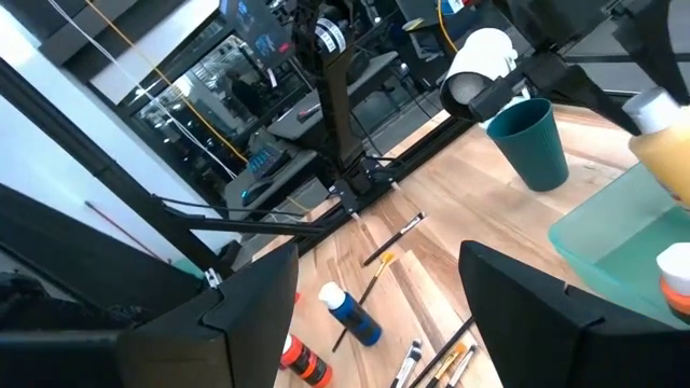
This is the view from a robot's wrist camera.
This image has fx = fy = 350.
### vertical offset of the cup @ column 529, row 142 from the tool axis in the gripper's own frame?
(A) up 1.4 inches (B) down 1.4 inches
B

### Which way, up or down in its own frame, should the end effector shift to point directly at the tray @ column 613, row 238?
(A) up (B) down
B

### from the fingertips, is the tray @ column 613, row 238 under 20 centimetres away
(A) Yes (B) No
B

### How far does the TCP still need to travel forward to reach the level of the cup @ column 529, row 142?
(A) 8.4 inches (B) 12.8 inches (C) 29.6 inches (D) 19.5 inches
B

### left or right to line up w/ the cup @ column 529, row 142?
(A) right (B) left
A

